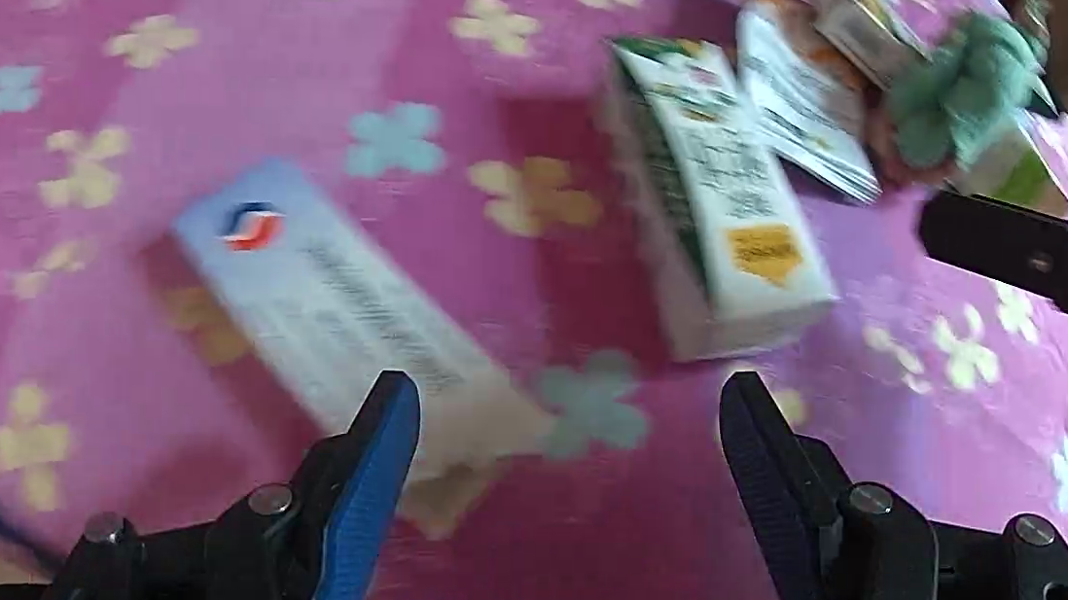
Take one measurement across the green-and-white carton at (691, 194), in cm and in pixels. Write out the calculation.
Real span: about 5.4 cm
Opposite edges: (638, 213), (780, 164)
Apparent span = sqrt((780 - 638)^2 + (213 - 164)^2) = 150 px
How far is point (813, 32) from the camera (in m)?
0.27
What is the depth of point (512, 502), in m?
0.16
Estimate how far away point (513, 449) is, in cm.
15.1
